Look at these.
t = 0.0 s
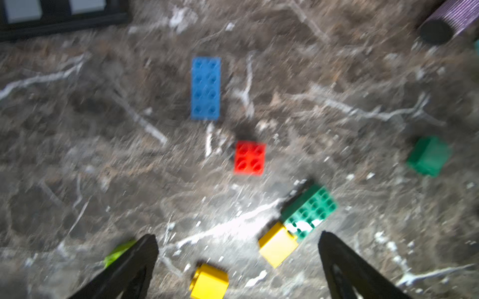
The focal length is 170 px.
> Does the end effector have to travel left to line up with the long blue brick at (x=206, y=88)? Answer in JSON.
{"estimate": true}
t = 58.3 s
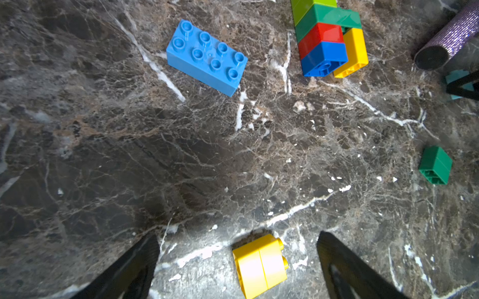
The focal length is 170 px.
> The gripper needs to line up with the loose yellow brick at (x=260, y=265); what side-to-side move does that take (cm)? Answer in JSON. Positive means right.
{"right_cm": 2.1}
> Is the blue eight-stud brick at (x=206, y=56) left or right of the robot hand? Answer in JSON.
{"estimate": "left"}
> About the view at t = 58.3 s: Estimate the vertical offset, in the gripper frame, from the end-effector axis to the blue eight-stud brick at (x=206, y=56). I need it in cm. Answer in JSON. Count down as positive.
{"down_cm": -8.6}
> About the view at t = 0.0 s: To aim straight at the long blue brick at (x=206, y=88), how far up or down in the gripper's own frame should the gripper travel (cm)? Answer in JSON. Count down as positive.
{"down_cm": -5.5}
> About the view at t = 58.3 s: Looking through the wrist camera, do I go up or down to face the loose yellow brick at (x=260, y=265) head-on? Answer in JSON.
{"estimate": "down"}
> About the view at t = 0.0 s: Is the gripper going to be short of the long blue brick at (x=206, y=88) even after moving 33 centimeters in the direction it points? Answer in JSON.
{"estimate": false}
